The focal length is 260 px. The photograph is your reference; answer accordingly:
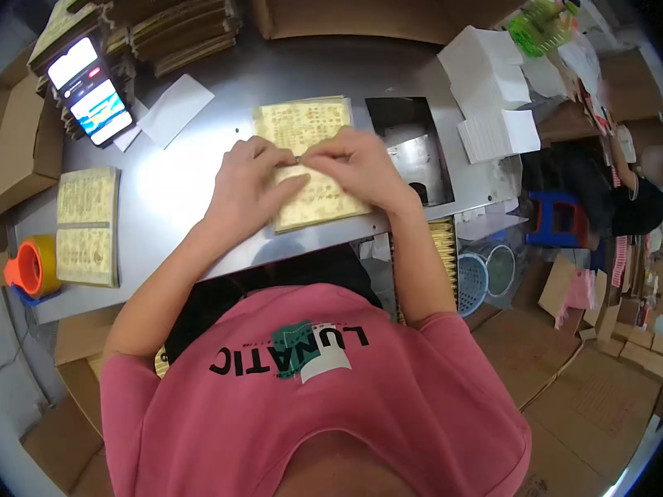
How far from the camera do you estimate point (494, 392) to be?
0.550ft

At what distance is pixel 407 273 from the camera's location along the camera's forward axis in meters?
0.311

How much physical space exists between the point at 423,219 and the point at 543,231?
1.794 m

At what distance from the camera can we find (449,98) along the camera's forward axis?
0.408 m

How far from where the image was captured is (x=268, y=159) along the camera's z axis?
0.251m

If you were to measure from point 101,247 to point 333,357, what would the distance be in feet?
1.081

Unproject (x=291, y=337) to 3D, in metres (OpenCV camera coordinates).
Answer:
(-0.046, 0.104, 0.281)

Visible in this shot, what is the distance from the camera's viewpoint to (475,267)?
3.432 feet

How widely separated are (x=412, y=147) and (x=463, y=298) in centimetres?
80.6

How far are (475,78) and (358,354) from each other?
428 millimetres

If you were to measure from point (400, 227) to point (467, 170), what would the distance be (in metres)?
0.286

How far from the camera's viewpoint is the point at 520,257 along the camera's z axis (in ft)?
4.444

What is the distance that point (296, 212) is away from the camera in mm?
295

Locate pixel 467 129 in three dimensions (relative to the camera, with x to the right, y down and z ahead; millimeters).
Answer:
(219, -188, 333)

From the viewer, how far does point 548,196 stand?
1374 millimetres

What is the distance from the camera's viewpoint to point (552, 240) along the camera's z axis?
1.393 meters

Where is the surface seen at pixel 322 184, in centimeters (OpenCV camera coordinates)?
(-1.1, -7.5, 29.0)

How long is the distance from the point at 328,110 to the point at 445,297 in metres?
0.289
